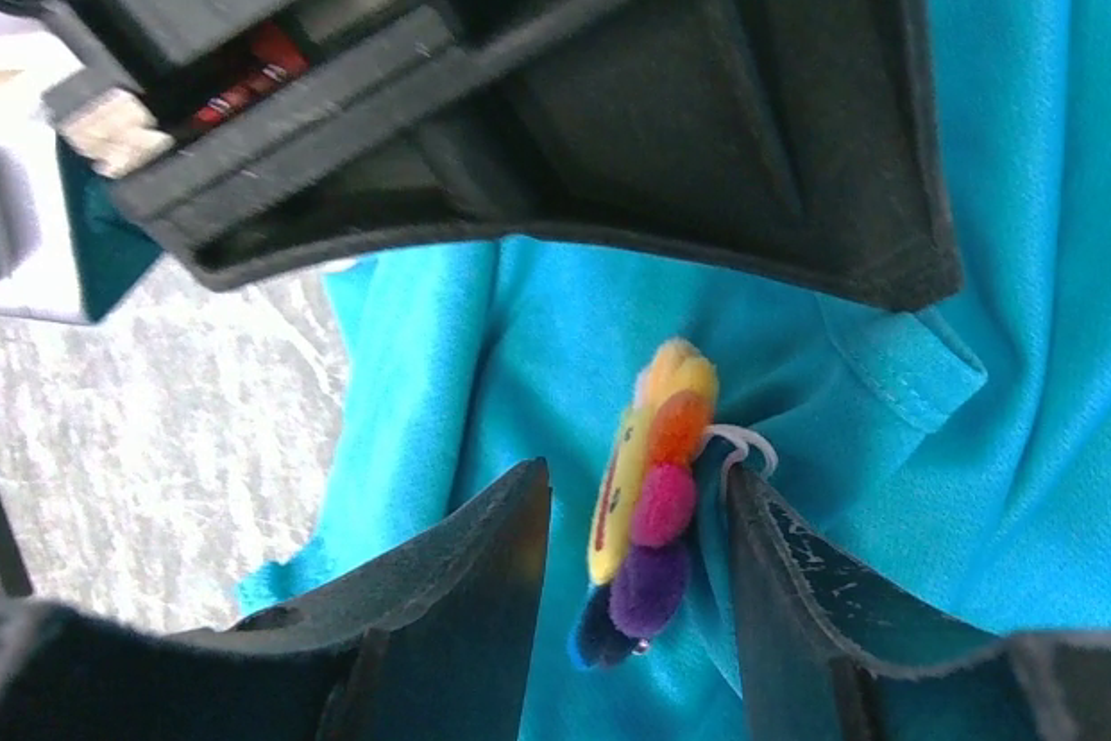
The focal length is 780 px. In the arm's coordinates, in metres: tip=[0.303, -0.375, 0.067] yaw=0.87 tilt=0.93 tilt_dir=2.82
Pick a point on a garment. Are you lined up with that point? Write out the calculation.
Garment: pixel (1110, 444)
Going straight down, the gripper lands at: (718, 458)
Error right in the image ≈ 0.081 m
Error up in the image ≈ 0.009 m
Image right, in the arm's axes = (cos(yaw), sin(yaw)) = (cos(0.87), sin(0.87)) = (0.645, 0.764)
Image up, in the arm's axes = (-sin(yaw), cos(yaw)) = (-0.764, 0.645)
Move = error right * image right + error up * image up = 0.081 * (0.645, 0.764) + 0.009 * (-0.764, 0.645) = (0.045, 0.068) m
New position = tip + move = (0.303, -0.375) + (0.045, 0.068) = (0.348, -0.307) m
Distance to move = sqrt(0.045^2 + 0.068^2) = 0.082 m
Lined up (within 0.02 m)? 0.082 >= 0.02, so no
